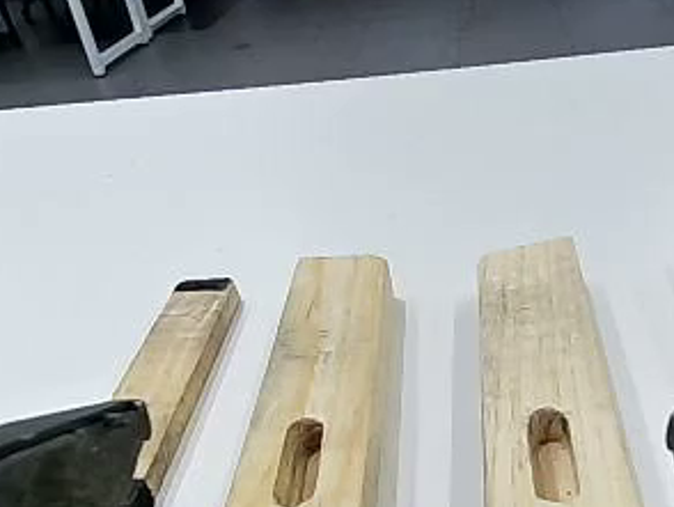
camera-nearest of the point at (546, 143) and the point at (46, 301):
The point at (46, 301).
the point at (214, 462) depth (from camera):
21.2cm.
camera-to-point at (140, 191) distance:
41.7cm.
the point at (542, 154) observed depth:
37.2cm.
